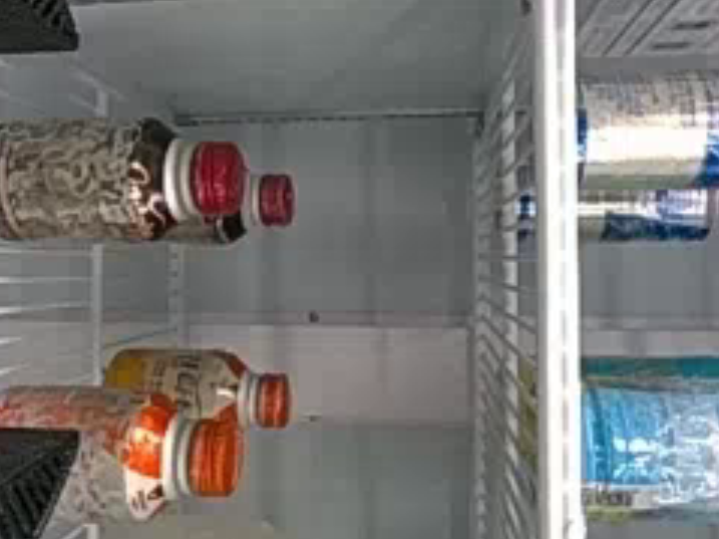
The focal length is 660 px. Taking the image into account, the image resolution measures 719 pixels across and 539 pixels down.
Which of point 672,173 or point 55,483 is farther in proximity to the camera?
point 672,173

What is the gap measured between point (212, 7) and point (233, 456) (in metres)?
0.23

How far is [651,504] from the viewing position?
297mm

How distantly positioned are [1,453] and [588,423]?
23.9 cm

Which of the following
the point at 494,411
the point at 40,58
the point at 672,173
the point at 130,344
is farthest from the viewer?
the point at 130,344

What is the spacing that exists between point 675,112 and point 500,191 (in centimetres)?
17.4

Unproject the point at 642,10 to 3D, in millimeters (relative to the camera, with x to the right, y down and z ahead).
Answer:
(151, -139, 350)

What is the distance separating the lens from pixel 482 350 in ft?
1.86

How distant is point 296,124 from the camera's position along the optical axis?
23.83 inches

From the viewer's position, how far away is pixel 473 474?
0.59 metres

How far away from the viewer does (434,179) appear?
599 millimetres

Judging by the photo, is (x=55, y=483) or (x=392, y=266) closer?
(x=55, y=483)

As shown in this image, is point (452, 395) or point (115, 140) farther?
point (452, 395)

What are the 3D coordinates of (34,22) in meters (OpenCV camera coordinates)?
(-0.080, -0.061, 0.153)

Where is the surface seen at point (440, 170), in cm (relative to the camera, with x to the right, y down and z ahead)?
(7.3, -9.1, 59.8)

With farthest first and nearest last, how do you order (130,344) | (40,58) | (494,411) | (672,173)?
1. (130,344)
2. (494,411)
3. (40,58)
4. (672,173)

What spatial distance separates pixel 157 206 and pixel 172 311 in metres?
0.31

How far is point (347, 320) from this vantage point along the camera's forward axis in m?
0.62

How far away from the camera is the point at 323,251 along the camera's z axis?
2.016 feet

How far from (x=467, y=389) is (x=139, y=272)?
1.018 feet

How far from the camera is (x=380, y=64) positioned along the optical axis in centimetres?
43.4

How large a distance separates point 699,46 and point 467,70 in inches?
5.59

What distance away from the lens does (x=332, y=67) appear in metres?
0.44
